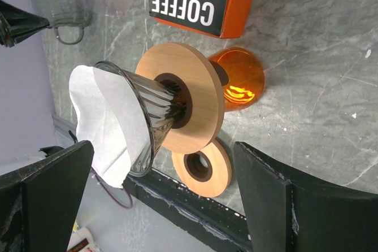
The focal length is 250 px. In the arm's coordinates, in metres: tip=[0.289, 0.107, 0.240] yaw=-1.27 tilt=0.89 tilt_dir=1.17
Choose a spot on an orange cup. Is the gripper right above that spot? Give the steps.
Orange cup: pixel (239, 82)
Spot straight below the gripper: (294, 84)
Offset right in the picture ≈ -0.047 m
Offset up in the picture ≈ 0.004 m
Picture right, in the arm's axes = (cos(yaw), sin(yaw)) = (cos(-1.27), sin(-1.27)) = (0.296, -0.955)
Picture up, in the arm's axes = (-sin(yaw), cos(yaw)) = (0.955, 0.296)
Move = offset right × picture right + offset up × picture up = -0.047 × (0.296, -0.955) + 0.004 × (0.955, 0.296) = (-0.010, 0.046) m
Target = tip + move = (0.289, 0.107) + (-0.010, 0.046) = (0.279, 0.153) m
Distance to move = √((-0.010)² + 0.046²) = 0.047 m
Lined up (within 0.02 m)? 0.047 ≥ 0.02, so no
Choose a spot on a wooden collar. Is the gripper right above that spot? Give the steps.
Wooden collar: pixel (194, 94)
Spot straight below the gripper: (294, 84)
Offset right in the picture ≈ -0.046 m
Offset up in the picture ≈ 0.007 m, after correcting for the viewing angle (in raw pixels, the point is below the landing spot)
Picture right, in the arm's axes = (cos(yaw), sin(yaw)) = (cos(-1.27), sin(-1.27)) = (0.296, -0.955)
Picture up, in the arm's axes = (-sin(yaw), cos(yaw)) = (0.955, 0.296)
Move = offset right × picture right + offset up × picture up = -0.046 × (0.296, -0.955) + 0.007 × (0.955, 0.296) = (-0.007, 0.046) m
Target = tip + move = (0.289, 0.107) + (-0.007, 0.046) = (0.282, 0.153) m
Distance to move = √((-0.007)² + 0.046²) = 0.047 m
Lined up (within 0.02 m)? 0.047 ≥ 0.02, so no
